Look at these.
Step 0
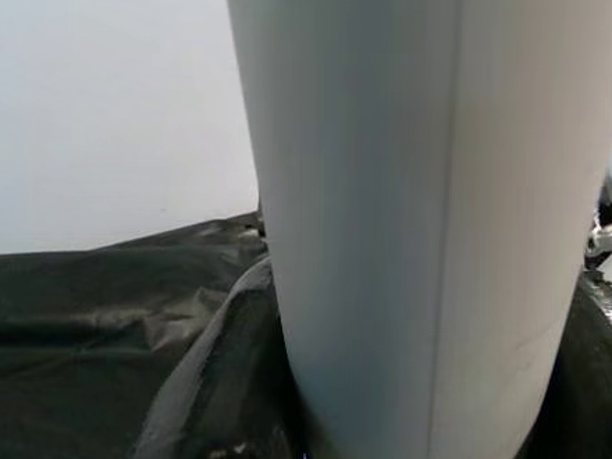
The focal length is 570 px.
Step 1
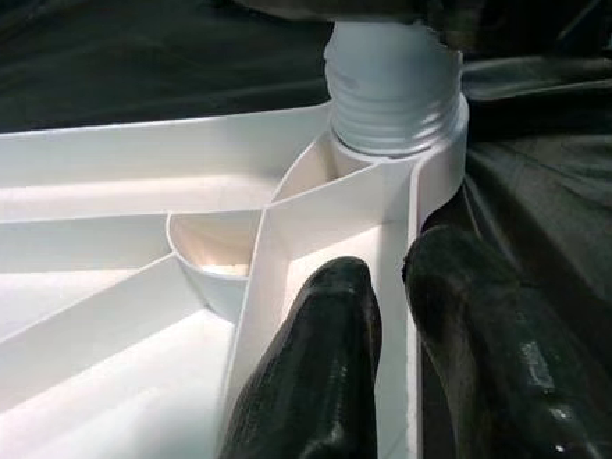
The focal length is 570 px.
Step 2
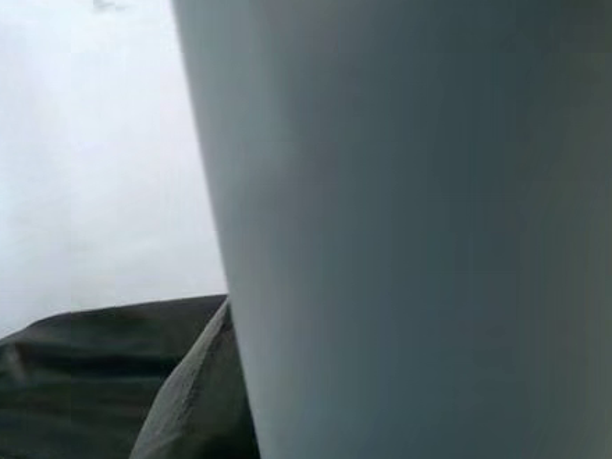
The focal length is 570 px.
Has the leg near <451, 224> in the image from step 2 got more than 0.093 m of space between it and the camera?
nope
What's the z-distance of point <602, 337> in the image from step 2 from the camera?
It's roughly 0.059 m from the lens.
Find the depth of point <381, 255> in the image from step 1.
Point <381, 255> in the image from step 1 sits about 0.186 m away.
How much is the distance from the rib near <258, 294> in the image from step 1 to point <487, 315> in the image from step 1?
Estimated: 0.112 m.
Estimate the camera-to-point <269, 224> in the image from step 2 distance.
I'd estimate 0.071 m.
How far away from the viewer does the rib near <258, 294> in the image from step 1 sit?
Roughly 0.174 m.
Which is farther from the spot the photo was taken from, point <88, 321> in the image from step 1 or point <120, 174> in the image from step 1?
Point <120, 174> in the image from step 1, by depth.
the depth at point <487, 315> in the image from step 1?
Roughly 0.068 m from the viewpoint.
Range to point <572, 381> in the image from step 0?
Roughly 0.063 m.
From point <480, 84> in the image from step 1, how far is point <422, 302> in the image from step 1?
Somewhere around 0.188 m.
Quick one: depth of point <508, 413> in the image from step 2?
It's 0.061 m away.
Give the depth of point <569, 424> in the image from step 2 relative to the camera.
It's roughly 0.063 m from the lens.
